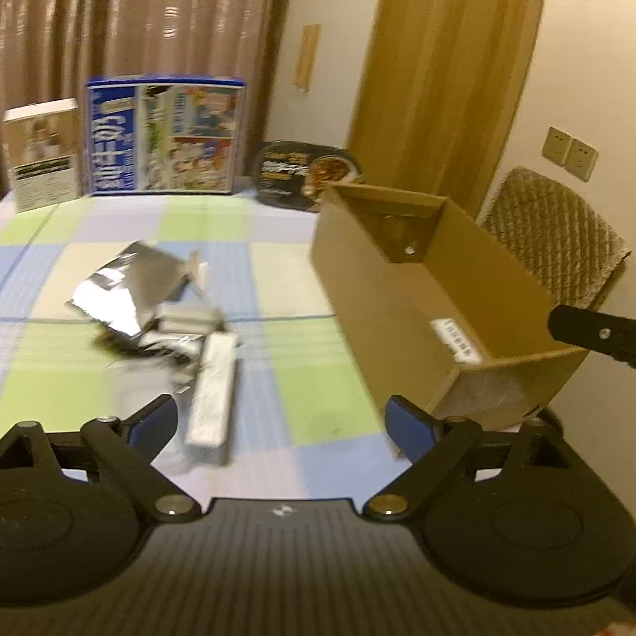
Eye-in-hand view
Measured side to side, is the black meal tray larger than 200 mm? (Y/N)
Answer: N
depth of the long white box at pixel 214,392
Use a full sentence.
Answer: Along the camera's viewing axis, the long white box at pixel 214,392 is 298 mm out.
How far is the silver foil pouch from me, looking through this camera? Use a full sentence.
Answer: The distance from the camera to the silver foil pouch is 351 mm.
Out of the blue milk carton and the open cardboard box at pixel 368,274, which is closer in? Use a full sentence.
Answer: Between the blue milk carton and the open cardboard box at pixel 368,274, the one more in the foreground is the open cardboard box.
